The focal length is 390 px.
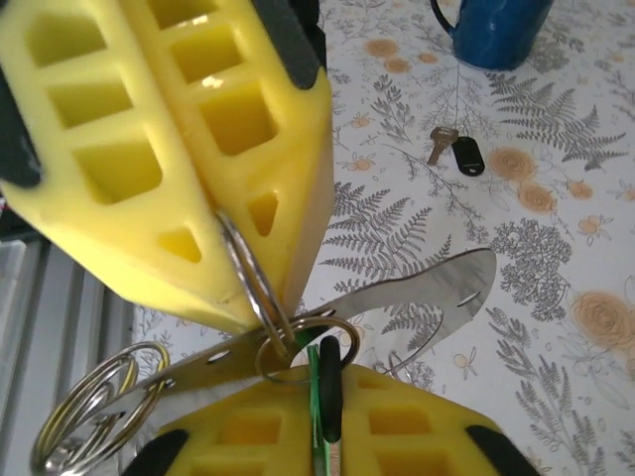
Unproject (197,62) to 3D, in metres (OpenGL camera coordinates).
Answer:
(-0.020, 0.029, -0.063)

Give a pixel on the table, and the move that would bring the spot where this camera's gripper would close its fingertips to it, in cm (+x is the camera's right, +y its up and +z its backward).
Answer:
(537,268), offset (15.5, 1.4, -18.4)

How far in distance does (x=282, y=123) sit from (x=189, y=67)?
0.061 ft

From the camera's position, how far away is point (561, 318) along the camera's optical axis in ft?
0.836

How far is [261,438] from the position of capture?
7.2cm

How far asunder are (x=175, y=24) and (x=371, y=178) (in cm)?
27.5

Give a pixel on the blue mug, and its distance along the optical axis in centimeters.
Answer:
(491, 25), 37.7 centimeters

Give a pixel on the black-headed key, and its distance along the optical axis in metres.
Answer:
(463, 156), 0.341 metres

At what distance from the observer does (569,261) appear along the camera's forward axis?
0.917 feet

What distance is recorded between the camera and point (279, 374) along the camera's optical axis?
0.275 feet

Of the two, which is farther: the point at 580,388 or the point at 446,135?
the point at 446,135

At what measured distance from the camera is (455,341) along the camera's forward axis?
0.814 feet

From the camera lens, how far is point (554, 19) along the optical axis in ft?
1.569

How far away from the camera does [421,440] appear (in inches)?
2.38

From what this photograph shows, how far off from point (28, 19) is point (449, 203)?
296mm

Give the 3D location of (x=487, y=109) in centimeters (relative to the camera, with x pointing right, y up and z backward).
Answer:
(16.5, 12.7, -38.1)

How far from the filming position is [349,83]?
0.412m

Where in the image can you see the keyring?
(246, 269)

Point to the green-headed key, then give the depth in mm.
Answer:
[315,392], 74 mm

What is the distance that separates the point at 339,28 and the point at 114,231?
0.504m

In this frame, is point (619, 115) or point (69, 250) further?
point (619, 115)

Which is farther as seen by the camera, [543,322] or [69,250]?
[543,322]
